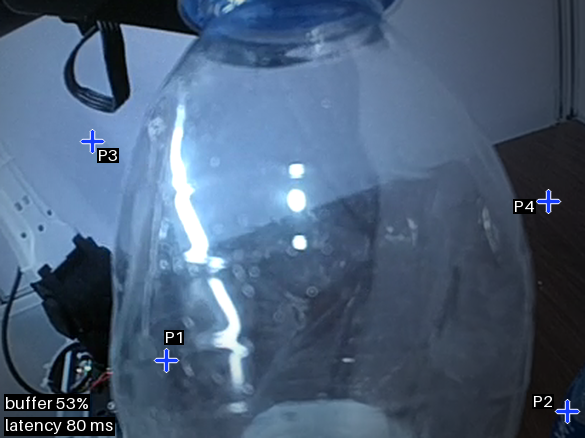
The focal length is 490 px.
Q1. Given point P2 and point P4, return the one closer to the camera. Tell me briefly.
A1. Point P2 is closest.

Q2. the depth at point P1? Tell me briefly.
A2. Around 5.5 cm.

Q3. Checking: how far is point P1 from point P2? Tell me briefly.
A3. 20.9 cm or so.

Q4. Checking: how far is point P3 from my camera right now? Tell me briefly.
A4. It's roughly 60.4 cm from the lens.

